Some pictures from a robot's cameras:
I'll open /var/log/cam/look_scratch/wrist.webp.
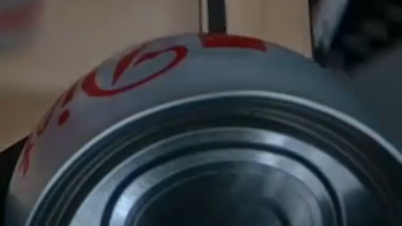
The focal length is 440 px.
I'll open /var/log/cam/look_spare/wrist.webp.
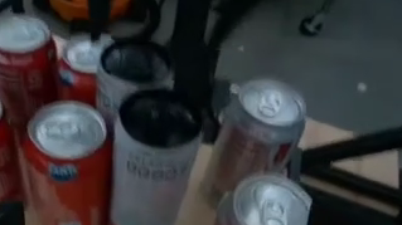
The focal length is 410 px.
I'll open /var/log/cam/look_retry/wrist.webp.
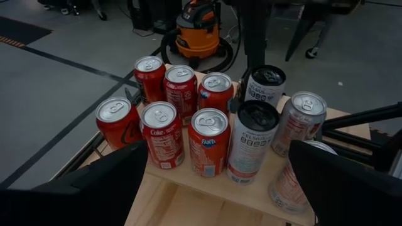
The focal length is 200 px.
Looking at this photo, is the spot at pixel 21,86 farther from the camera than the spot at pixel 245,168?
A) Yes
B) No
A
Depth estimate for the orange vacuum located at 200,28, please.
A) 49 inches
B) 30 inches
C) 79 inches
C
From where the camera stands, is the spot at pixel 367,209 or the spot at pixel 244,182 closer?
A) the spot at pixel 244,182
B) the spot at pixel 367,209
B
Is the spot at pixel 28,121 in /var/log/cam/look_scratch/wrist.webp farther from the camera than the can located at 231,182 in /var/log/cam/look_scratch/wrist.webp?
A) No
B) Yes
B
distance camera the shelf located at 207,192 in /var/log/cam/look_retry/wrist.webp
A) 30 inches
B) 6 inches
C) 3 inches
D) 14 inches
D
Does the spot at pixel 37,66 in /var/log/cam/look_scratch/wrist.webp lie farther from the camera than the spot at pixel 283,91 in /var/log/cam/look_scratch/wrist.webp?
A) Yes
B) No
A
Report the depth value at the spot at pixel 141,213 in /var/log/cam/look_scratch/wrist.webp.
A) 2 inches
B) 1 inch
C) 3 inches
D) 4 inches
C
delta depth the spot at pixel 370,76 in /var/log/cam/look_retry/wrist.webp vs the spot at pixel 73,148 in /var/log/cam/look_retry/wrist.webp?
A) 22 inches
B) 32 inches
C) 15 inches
A
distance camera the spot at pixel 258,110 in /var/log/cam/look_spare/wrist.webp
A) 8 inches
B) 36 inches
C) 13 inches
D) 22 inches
C
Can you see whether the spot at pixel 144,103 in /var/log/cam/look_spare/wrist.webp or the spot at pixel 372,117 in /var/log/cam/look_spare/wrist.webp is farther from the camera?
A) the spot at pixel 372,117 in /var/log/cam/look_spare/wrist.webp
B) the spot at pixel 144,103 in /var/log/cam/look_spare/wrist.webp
A
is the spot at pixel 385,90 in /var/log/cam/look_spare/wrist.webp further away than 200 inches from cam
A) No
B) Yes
A
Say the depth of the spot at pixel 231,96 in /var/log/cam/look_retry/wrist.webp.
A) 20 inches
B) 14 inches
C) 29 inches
B
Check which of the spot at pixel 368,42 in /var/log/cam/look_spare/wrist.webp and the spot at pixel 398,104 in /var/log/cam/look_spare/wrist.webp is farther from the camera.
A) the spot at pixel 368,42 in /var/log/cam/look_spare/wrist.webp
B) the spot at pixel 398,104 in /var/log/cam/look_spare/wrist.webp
A
